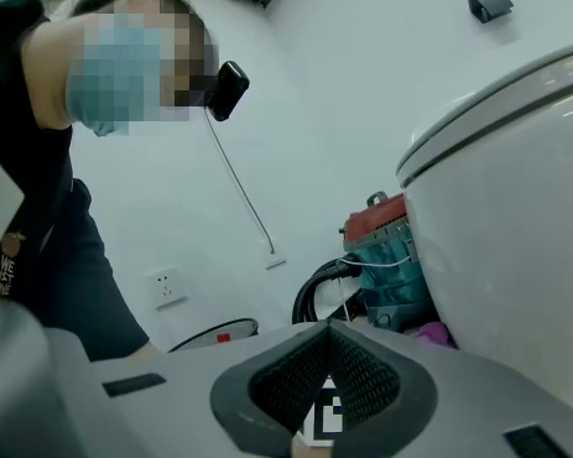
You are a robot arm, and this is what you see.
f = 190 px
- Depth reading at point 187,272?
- 512 millimetres
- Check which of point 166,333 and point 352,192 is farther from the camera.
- Point 352,192
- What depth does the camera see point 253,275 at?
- 615 millimetres
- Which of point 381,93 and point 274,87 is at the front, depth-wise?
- Point 381,93
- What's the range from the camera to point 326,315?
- 701 millimetres
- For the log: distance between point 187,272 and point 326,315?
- 521 millimetres
